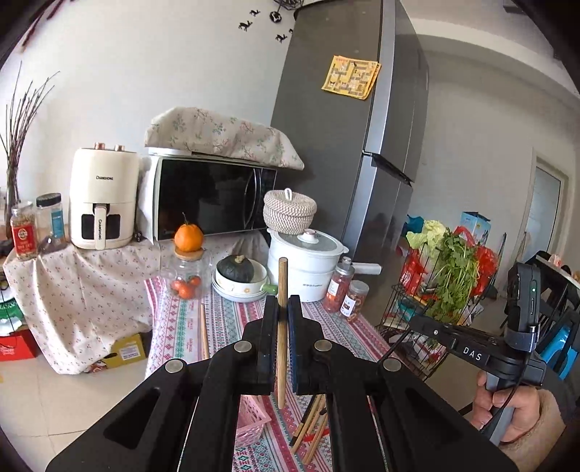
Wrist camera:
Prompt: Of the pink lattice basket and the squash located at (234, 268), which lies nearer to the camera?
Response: pink lattice basket

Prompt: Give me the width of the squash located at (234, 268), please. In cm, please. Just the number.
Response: 10.5

